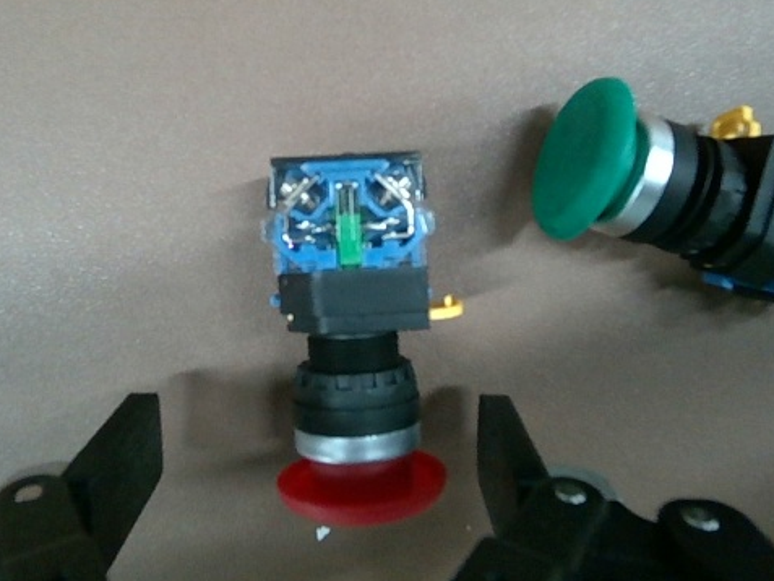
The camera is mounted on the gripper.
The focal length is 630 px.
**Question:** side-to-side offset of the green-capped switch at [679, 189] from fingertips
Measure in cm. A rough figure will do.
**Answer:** 8 centimeters to the right.

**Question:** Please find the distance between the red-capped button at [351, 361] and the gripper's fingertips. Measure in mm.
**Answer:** 40 millimeters.

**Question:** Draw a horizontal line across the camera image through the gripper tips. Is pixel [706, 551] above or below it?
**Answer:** Below.

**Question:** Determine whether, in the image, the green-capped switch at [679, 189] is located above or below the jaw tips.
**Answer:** Above.

